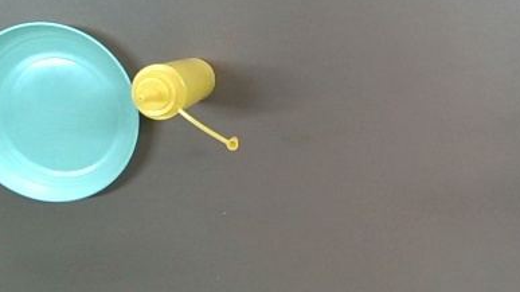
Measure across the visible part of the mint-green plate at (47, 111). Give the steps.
Actual size ≈ 19.7 cm
Edges: (49, 23), (49, 201)
Apparent size = 201 - 23 = 178 px
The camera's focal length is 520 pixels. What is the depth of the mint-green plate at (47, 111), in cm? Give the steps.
Distance = focal length · actual size / apparent size = 520 · 19.7 / 178 = 57.6 cm
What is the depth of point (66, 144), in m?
0.590
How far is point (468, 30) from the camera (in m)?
0.569
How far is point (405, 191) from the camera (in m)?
0.603
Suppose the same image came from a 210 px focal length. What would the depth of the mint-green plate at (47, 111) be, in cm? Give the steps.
Distance = focal length · actual size / apparent size = 210 · 19.7 / 178 = 23.2 cm
